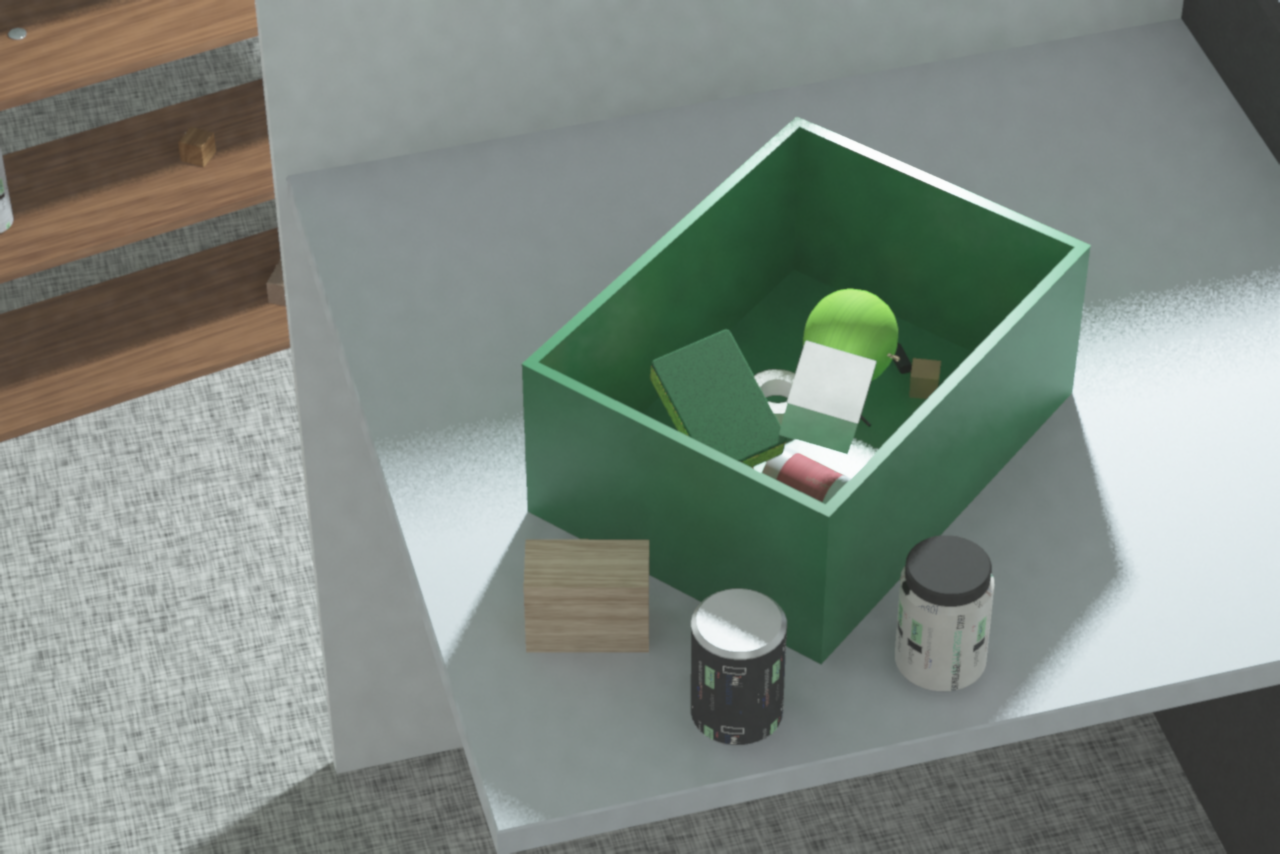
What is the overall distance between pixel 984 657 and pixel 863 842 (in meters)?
1.042

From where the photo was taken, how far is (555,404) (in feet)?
8.748

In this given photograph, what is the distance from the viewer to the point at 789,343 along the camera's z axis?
9.609ft

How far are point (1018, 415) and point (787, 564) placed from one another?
306mm

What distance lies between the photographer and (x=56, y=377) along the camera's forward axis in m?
4.165

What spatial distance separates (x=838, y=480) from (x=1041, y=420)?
0.221 meters

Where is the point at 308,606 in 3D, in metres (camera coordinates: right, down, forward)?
(-0.394, 0.214, 3.892)

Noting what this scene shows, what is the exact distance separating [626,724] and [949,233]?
21.68 inches

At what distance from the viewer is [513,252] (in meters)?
3.025

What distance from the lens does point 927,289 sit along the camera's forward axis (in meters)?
2.909

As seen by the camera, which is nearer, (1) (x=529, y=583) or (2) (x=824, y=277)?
(1) (x=529, y=583)

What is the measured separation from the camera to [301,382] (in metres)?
3.290

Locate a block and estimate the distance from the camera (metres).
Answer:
(827,397), 2.639 metres

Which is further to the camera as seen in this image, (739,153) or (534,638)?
(739,153)

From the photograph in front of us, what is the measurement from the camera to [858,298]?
2.694m

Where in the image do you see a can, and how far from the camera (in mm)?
(737,667), 2520 mm

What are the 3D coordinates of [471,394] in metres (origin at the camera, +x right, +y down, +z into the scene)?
(-0.149, -0.029, 2.886)

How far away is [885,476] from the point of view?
2.598 metres

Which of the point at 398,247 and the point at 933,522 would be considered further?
the point at 398,247
